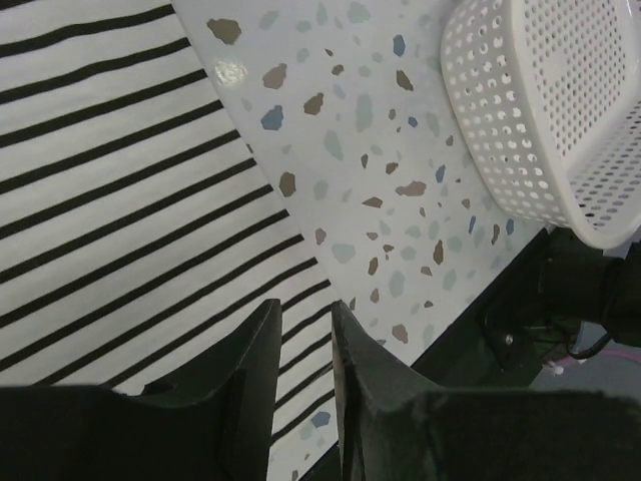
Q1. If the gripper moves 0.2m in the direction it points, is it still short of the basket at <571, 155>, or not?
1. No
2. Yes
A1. 2.

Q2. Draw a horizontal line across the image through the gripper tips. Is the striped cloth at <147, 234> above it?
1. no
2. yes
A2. 2.

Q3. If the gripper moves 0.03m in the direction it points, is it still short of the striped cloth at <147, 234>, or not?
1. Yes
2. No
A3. 1.

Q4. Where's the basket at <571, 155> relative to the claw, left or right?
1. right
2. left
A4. 1.

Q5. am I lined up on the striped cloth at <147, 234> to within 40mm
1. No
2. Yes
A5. 1.

